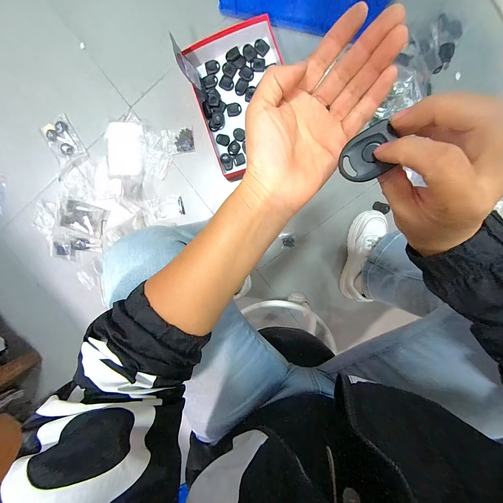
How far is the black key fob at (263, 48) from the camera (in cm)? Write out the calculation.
Endpoints: (255, 42), (268, 52)
Actual size ≈ 4.4 cm
Size in pixels = √((268 − 255)² + (52 − 42)²) = 16 px
Focal length ≈ 220 px
Distance = focal length × actual size / size in pixels = 220 × 4.4 / 16 = 60.5 cm
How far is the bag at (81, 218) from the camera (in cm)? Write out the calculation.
Endpoints: (59, 210), (103, 224)
Actual size ≈ 14.1 cm
Size in pixels = √((103 − 59)² + (224 − 210)²) = 46 px
Distance = focal length × actual size / size in pixels = 220 × 14.1 / 46 = 67.4 cm
